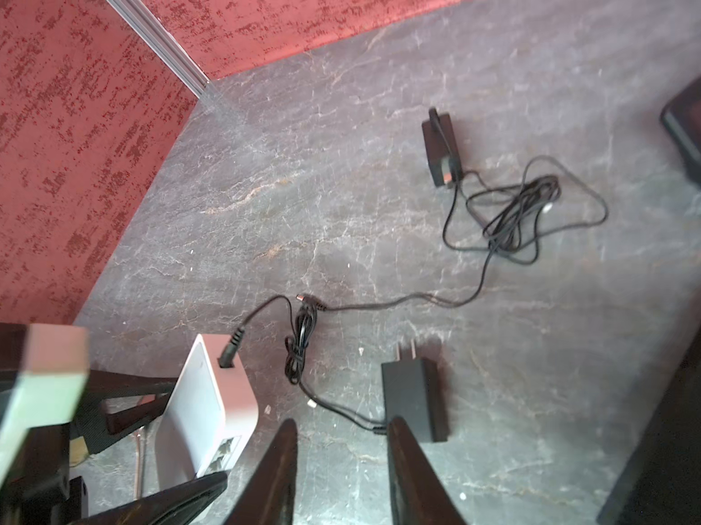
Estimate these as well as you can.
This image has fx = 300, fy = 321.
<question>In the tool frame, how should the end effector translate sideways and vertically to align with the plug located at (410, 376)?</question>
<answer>5.3 cm to the right, then 7.3 cm down</answer>
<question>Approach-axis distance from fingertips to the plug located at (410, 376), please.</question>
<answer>9.2 cm</answer>
